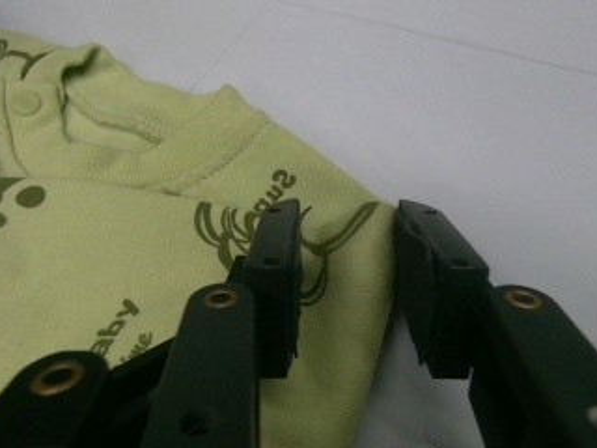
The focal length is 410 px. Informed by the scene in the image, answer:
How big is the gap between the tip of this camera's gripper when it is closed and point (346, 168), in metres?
0.030

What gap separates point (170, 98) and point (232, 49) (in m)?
0.038

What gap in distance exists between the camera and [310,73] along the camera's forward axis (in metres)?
0.153

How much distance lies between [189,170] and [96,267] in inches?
1.48

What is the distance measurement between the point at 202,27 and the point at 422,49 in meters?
0.093

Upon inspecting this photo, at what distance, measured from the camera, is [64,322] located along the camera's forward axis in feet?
0.286

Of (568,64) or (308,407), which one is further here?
(568,64)

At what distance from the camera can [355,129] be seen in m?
0.137

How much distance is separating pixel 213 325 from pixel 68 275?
59mm

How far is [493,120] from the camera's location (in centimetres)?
13.3

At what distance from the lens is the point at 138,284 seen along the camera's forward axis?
91 millimetres

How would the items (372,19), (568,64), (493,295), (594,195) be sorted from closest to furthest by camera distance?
1. (493,295)
2. (594,195)
3. (568,64)
4. (372,19)

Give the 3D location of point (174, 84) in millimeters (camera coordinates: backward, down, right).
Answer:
(-158, -53, -47)

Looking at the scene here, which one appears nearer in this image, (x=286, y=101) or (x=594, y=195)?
(x=594, y=195)

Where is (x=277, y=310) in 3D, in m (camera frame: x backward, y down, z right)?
(-0.071, 0.015, -0.004)

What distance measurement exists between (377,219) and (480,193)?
4.6 centimetres

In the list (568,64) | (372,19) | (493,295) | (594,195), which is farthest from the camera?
(372,19)

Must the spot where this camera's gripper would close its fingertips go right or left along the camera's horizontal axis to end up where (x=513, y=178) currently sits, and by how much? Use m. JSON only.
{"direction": "right", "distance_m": 0.052}

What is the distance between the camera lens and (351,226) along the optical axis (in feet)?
0.304

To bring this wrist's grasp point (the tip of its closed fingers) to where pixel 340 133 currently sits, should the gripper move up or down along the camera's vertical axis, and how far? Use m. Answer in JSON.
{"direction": "up", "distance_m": 0.037}

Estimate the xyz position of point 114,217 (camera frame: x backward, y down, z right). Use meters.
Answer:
(-0.112, -0.002, -0.050)

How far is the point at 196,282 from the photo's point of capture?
0.091 metres

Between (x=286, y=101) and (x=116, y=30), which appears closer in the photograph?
(x=286, y=101)

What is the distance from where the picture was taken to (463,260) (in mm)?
69

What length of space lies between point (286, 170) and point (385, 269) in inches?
1.46

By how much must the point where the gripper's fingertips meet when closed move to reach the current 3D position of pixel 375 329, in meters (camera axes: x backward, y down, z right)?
(0.028, 0.015, 0.002)

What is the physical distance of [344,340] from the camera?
0.082 meters
